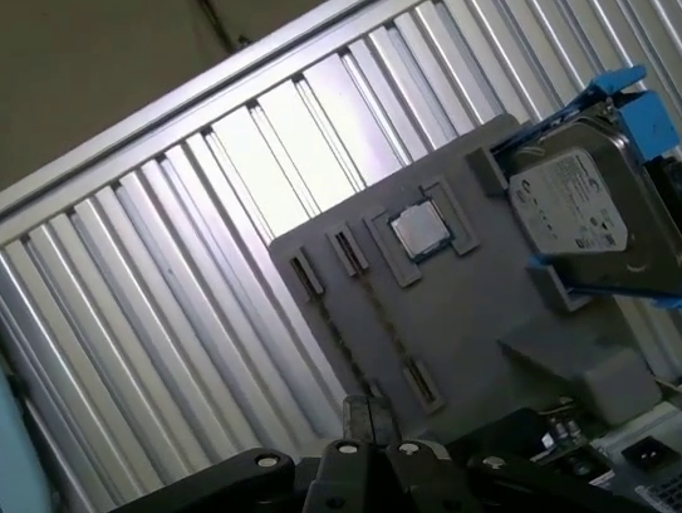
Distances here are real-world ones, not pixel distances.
Between pixel (678,341) and pixel (534,171), the distance is 19.4 centimetres.
Between pixel (13,448) and pixel (201,206), the distance is 20.9 centimetres.
Between pixel (62,96) and pixel (99,318), the distance is 95.0 centimetres.
From the lens, pixel (62,96) is about 109.9 centimetres away.
Pixel (99,318) sits 36.7 centimetres from the camera.
The range from the camera to pixel (534,171) is 30.4 centimetres.
Pixel (201,206) sits 36.8 centimetres from the camera.
The distance from the camera to pixel (13,448) is 33.0 centimetres.
